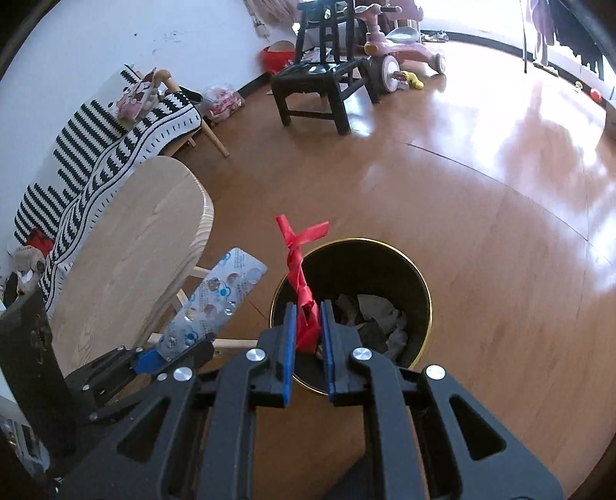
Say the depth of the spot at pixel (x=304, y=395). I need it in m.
About 0.503 m.
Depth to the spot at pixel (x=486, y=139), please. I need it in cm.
About 66.9 cm.
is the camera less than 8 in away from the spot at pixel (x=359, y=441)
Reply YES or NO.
NO.
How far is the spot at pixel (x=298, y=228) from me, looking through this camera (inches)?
About 29.9 in.
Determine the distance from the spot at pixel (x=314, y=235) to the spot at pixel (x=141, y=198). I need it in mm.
About 392 mm.
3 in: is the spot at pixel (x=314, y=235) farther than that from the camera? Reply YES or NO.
YES.
